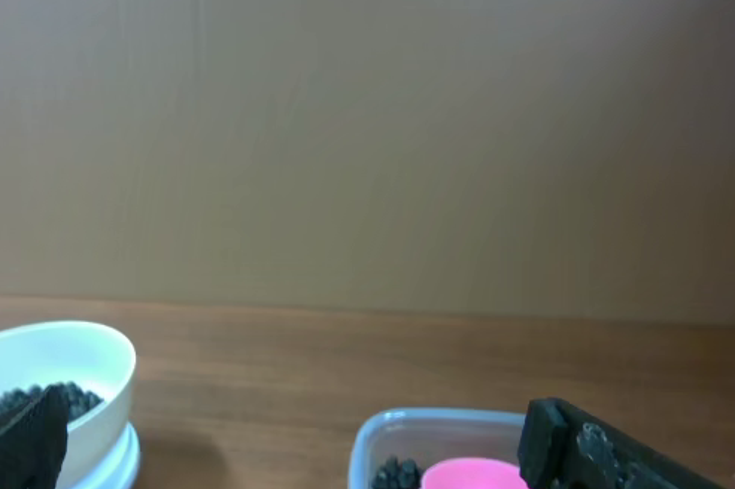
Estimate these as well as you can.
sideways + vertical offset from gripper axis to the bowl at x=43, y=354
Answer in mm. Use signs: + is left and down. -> (231, 196)
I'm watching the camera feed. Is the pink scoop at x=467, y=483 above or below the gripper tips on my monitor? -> below
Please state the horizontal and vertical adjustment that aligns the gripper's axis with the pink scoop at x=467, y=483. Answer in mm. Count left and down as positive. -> (-110, 209)
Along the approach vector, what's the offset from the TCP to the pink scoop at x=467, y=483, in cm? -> 15
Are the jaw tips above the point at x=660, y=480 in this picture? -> yes
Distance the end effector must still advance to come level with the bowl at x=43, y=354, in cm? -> 27
